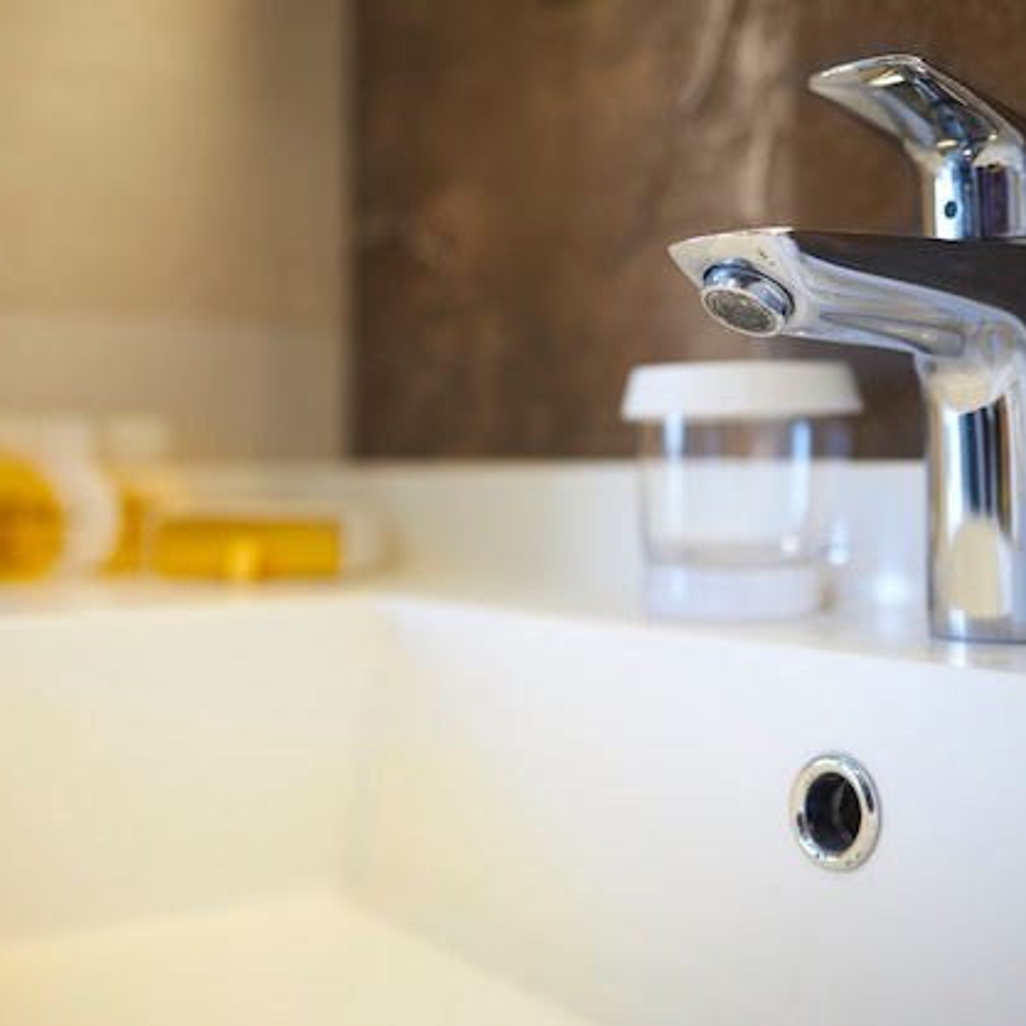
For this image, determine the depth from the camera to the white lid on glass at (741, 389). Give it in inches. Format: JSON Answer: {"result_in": 29.6}
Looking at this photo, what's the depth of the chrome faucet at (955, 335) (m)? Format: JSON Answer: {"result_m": 0.657}
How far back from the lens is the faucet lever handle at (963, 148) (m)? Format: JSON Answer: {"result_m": 0.662}
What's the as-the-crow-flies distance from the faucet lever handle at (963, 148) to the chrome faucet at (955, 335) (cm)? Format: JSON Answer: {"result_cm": 5.6}
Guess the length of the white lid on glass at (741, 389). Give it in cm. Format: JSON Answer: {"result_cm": 7.8}
